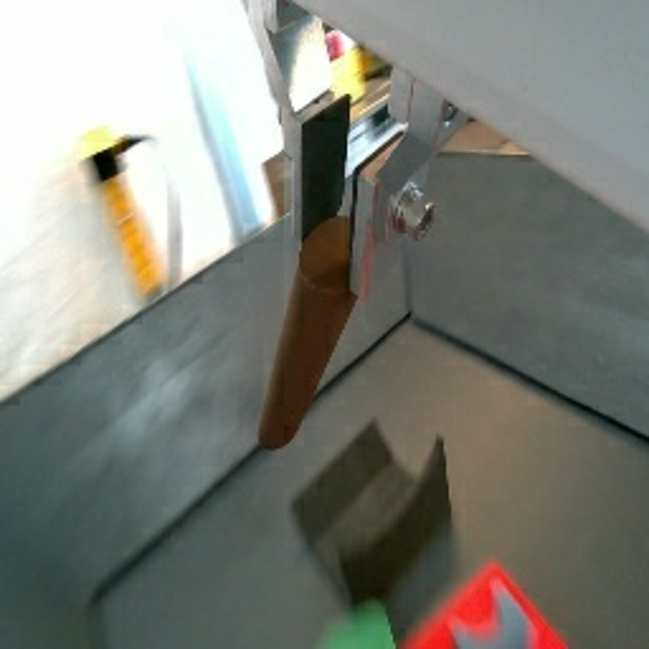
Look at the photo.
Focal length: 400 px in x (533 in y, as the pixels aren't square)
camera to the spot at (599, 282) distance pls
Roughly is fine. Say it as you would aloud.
Four hundred twenty-eight millimetres

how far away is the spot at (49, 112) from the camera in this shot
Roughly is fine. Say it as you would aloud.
Five hundred twenty millimetres

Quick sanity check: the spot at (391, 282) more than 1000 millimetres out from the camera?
No

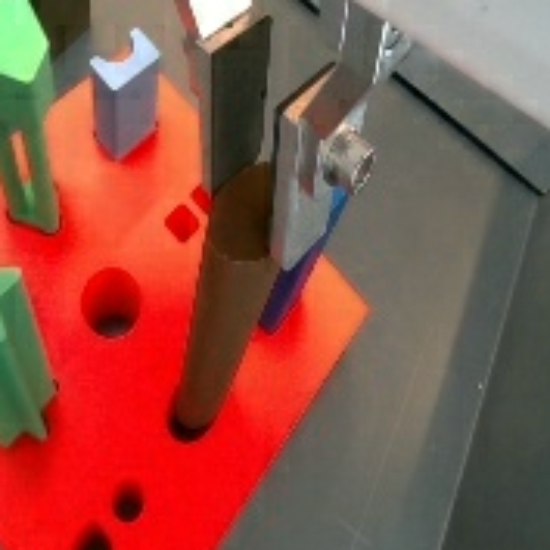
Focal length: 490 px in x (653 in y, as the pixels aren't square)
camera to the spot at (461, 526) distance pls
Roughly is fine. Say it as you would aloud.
Three hundred thirty-five millimetres

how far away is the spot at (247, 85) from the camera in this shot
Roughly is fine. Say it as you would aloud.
One hundred forty-one millimetres

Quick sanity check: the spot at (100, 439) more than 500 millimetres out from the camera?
No

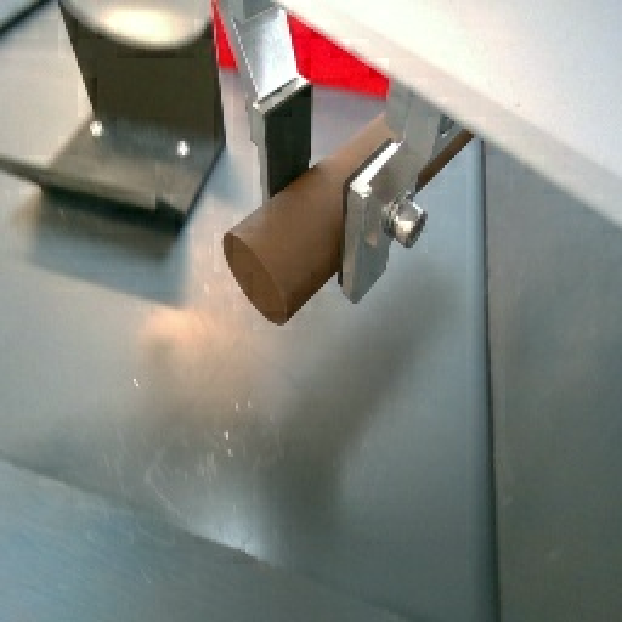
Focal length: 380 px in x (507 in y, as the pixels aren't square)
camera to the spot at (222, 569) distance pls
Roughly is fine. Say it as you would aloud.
One hundred fifty millimetres

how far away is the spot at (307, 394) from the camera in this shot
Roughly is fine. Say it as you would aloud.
Two hundred eight millimetres

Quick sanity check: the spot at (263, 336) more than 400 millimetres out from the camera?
No

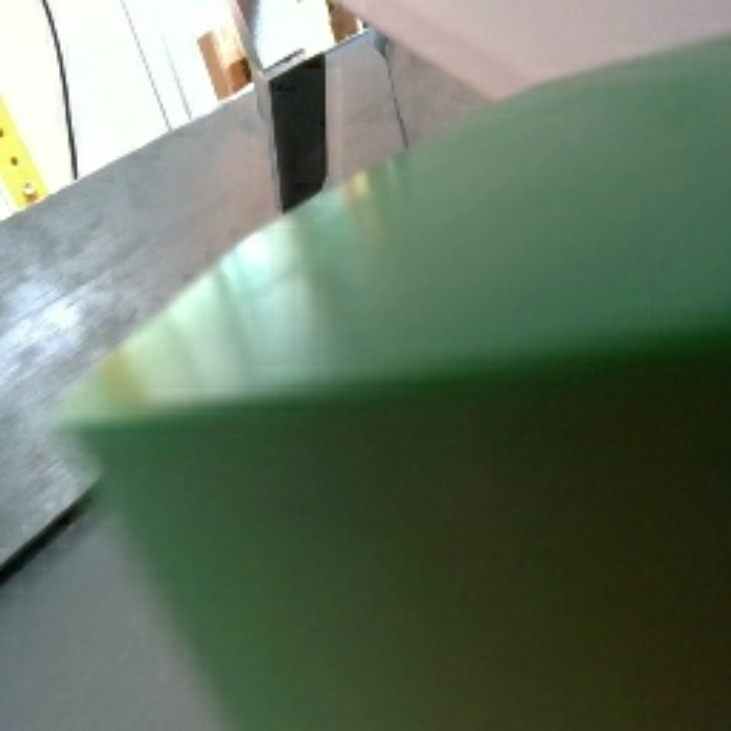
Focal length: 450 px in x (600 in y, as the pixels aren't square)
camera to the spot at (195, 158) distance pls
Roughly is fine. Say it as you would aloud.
Four hundred forty-nine millimetres

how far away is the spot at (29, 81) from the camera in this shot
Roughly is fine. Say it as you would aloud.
Four hundred fifty-one millimetres

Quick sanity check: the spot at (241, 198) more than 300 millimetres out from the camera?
Yes

